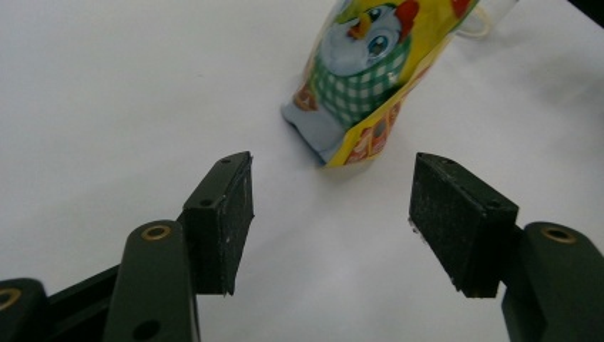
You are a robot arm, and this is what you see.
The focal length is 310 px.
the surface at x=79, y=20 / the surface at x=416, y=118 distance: 24 cm
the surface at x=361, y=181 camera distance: 19 cm
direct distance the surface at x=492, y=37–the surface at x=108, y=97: 36 cm
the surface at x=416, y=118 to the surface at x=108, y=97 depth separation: 6 cm
